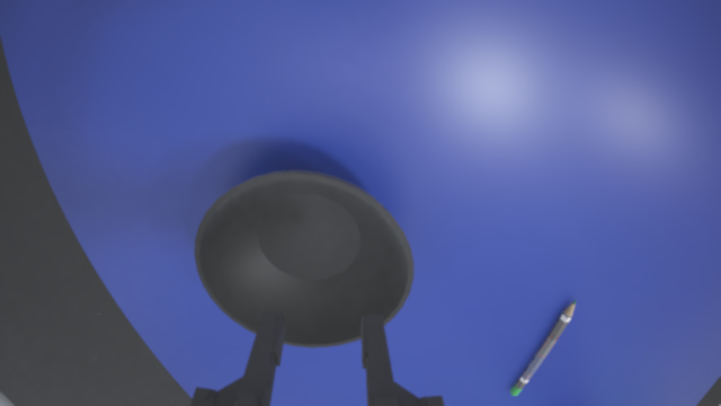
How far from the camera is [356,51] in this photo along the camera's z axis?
165mm

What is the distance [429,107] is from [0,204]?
184.8 centimetres

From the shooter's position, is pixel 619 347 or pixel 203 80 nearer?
pixel 203 80

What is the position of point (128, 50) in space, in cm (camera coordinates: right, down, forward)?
(-12.8, -8.5, 15.8)

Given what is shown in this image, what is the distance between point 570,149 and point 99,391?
8.871 ft

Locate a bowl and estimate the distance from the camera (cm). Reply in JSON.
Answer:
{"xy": [303, 256], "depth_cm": 21.8}

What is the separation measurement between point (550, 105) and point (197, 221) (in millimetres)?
221

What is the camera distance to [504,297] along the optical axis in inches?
9.56

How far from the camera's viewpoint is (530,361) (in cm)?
28.6

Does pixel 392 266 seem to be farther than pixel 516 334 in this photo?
No

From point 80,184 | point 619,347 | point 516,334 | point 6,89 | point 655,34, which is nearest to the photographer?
point 655,34

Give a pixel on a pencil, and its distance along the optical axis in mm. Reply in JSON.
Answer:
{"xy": [544, 349], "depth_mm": 267}

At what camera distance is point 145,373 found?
4.969 ft

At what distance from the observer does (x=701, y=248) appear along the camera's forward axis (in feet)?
0.757

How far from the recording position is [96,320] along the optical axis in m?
1.329

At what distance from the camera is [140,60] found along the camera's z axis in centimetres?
16.1

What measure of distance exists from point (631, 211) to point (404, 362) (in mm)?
215

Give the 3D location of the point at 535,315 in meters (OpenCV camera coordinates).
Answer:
(0.140, 0.090, 0.254)

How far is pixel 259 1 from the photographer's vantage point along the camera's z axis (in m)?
0.151
